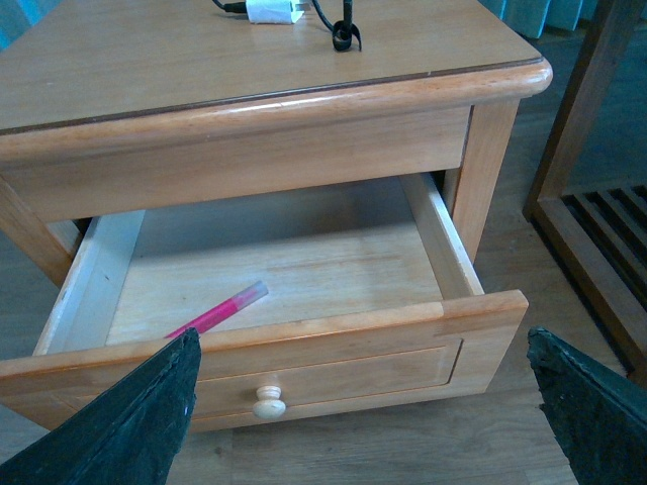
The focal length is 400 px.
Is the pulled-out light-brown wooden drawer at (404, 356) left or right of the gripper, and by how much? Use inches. 2.0 inches right
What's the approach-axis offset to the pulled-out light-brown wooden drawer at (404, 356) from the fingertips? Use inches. about 5.4 inches
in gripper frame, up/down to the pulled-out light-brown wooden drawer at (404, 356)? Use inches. 5.7 inches down
